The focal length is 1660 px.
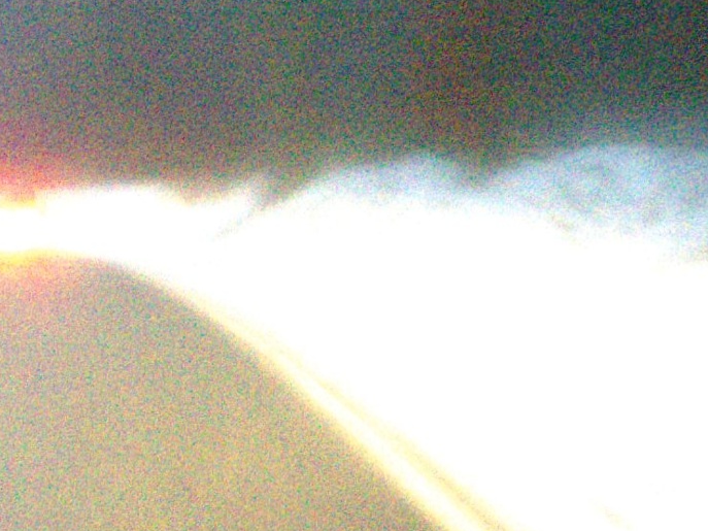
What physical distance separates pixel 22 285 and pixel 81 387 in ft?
49.9

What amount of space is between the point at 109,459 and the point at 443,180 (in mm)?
15440

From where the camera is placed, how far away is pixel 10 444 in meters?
9.23

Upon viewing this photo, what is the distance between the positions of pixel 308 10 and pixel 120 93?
18.0m

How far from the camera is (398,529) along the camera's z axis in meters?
7.16

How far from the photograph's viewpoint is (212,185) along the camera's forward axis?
1769 inches

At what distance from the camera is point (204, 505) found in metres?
7.56

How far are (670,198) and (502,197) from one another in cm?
540

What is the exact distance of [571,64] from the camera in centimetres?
2284

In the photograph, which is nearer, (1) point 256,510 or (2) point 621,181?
(1) point 256,510

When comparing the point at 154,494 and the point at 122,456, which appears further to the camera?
the point at 122,456

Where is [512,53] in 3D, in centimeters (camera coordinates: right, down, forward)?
(217, -278, 2310)

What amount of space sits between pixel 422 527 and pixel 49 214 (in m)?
20.6

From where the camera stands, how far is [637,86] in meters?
26.2

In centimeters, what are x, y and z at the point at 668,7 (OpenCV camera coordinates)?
(380, -301, 2069)

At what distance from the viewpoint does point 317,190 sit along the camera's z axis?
102 ft

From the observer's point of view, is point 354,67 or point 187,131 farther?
point 187,131

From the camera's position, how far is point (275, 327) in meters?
16.3

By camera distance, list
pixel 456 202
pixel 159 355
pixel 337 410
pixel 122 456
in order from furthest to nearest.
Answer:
pixel 456 202, pixel 159 355, pixel 337 410, pixel 122 456

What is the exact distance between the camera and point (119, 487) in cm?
788

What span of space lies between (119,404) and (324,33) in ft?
83.8

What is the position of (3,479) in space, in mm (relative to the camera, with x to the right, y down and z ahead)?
(-1689, 991, 7985)

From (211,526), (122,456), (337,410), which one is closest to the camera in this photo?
(211,526)
